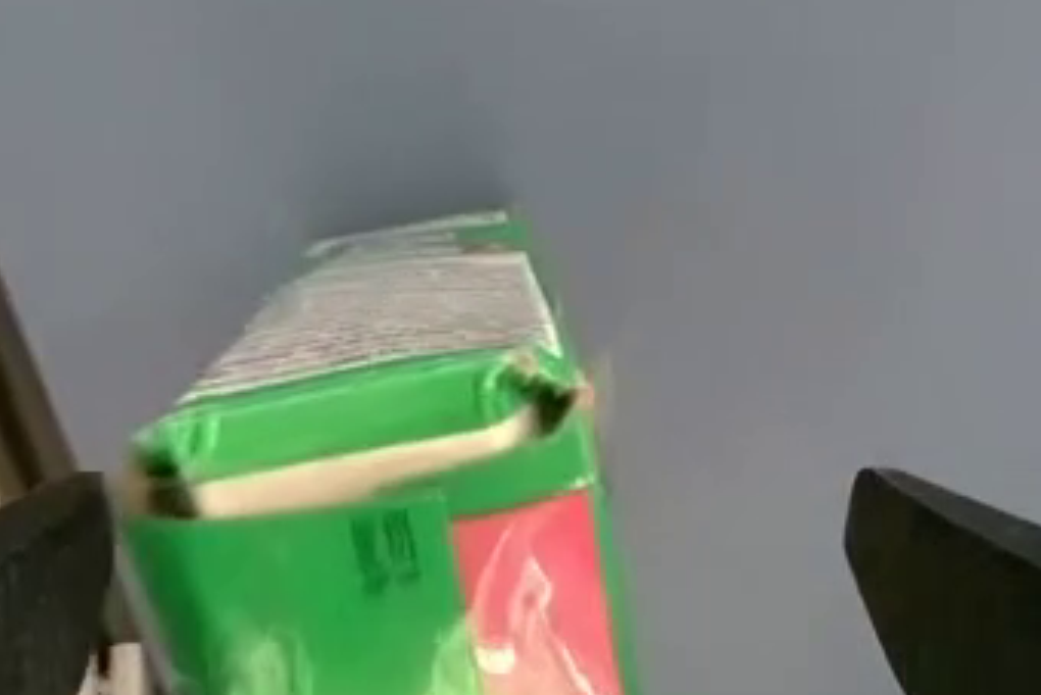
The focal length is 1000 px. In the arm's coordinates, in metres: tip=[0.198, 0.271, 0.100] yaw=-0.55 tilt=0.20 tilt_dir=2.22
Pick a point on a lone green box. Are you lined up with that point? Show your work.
Lone green box: at (387, 623)
Spot straight below the gripper: (502, 525)
Error right in the picture: about -0.006 m
Error up in the picture: about 0.004 m
Picture right, in the arm's axes = (cos(yaw), sin(yaw)) = (cos(-0.55), sin(-0.55)) = (0.853, -0.523)
Picture up, in the arm's axes = (-sin(yaw), cos(yaw)) = (0.523, 0.853)
Move = error right * picture right + error up * picture up = -0.006 * (0.853, -0.523) + 0.004 * (0.523, 0.853) = (-0.003, 0.007) m
Target = tip + move = (0.198, 0.271) + (-0.003, 0.007) = (0.195, 0.278) m
Distance to move = sqrt((-0.003)^2 + 0.007^2) = 0.008 m
Lined up (within 0.02 m)? 0.008 < 0.02, so yes
